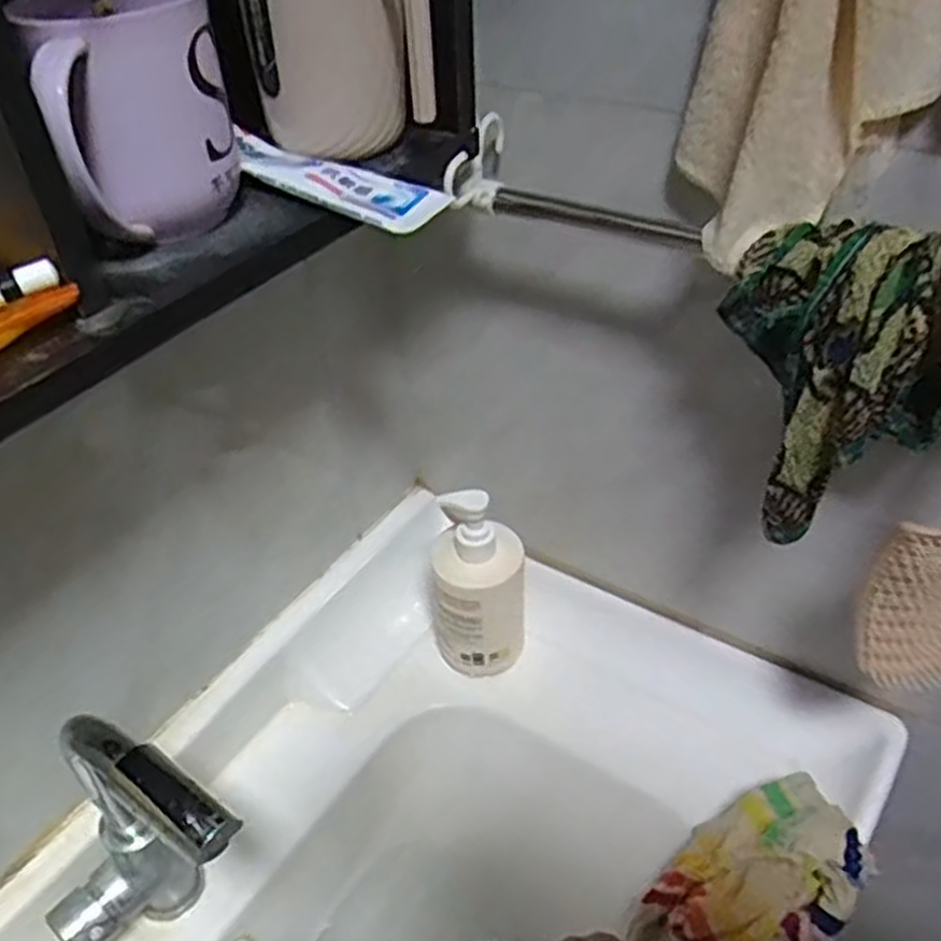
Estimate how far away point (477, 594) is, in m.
0.665
